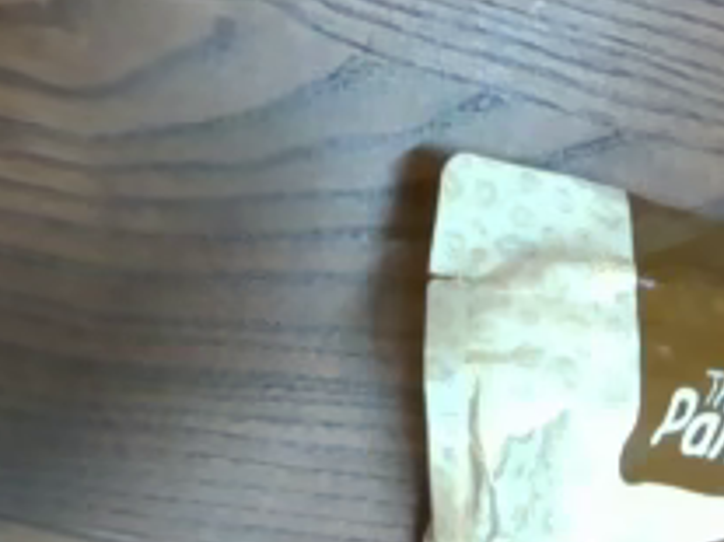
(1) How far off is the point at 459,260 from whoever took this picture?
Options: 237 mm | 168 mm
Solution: 237 mm
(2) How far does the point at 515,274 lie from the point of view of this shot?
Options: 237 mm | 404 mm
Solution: 237 mm
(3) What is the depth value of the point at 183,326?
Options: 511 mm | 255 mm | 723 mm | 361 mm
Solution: 255 mm
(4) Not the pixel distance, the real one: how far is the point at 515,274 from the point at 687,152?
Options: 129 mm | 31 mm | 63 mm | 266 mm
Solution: 63 mm
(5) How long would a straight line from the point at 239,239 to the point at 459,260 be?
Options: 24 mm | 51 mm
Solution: 51 mm
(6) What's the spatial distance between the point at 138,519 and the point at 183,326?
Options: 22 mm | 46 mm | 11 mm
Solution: 46 mm
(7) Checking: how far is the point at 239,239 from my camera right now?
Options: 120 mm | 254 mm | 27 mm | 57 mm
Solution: 254 mm
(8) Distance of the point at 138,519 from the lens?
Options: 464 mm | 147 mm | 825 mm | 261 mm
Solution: 261 mm
